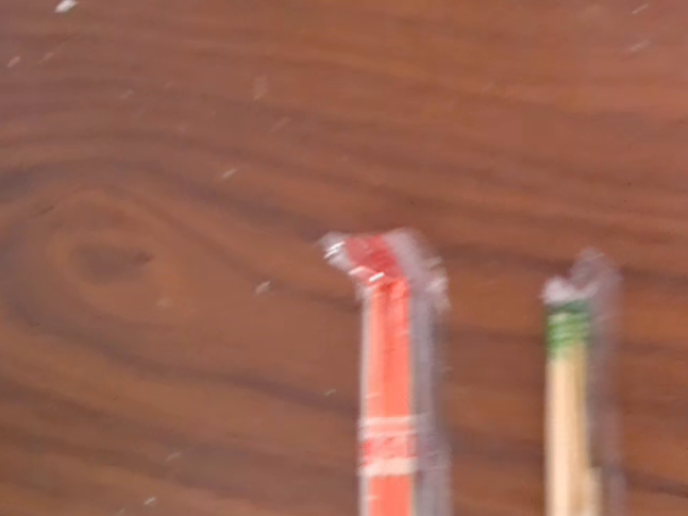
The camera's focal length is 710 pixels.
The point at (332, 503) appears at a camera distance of seventeen centimetres.
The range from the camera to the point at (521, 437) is sixteen centimetres.
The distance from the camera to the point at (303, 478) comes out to seventeen centimetres.
